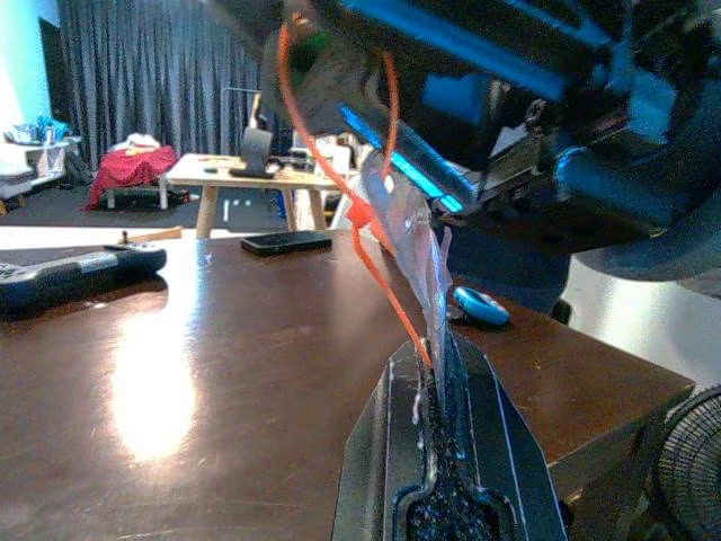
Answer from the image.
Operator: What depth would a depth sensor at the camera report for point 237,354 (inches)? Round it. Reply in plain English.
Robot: Point 237,354 is at a depth of 16 inches.
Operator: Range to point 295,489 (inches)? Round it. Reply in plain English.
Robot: Point 295,489 has a depth from the camera of 11 inches.
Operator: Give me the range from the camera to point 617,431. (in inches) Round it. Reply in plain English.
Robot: Looking through the camera, point 617,431 is about 15 inches away.
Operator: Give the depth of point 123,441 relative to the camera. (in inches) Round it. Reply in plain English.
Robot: Point 123,441 sits 11 inches from the camera.
